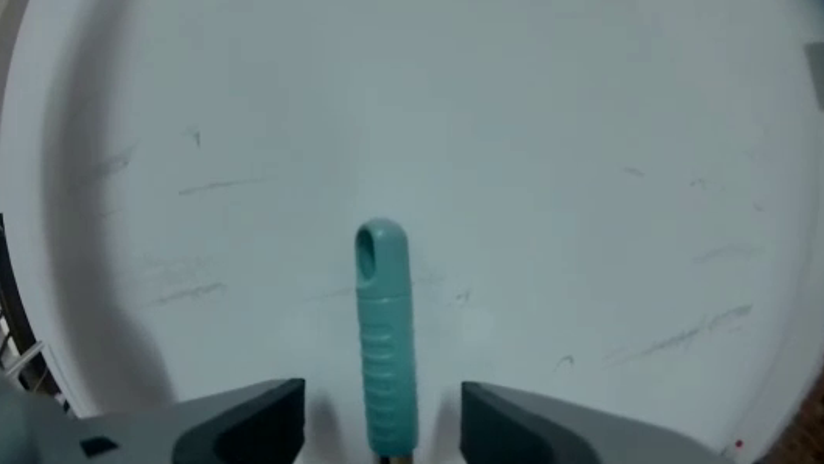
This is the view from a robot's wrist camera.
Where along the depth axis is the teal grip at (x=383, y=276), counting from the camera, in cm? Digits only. 8.8
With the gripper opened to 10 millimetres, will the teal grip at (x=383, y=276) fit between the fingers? nope
